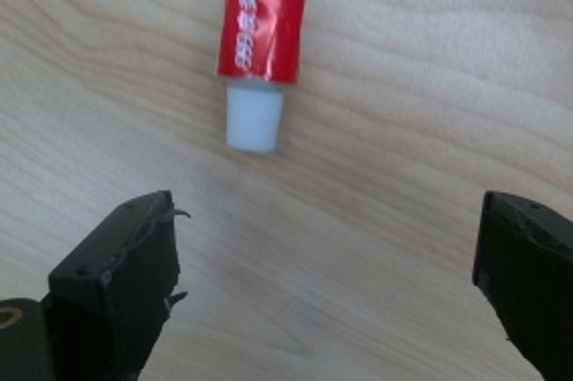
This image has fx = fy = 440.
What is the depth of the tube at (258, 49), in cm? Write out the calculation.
Real span ≈ 1.8 cm
Edges: (221, 46), (298, 53)
Span in pixels = √((298 - 221)² + (53 - 46)²) = 77 px
Distance from the camera = focal length × real span / span in pixels = 440 × 1.8 / 77 = 10.3 cm
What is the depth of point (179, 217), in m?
0.138
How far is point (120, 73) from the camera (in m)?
0.123
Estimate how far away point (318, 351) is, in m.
0.156
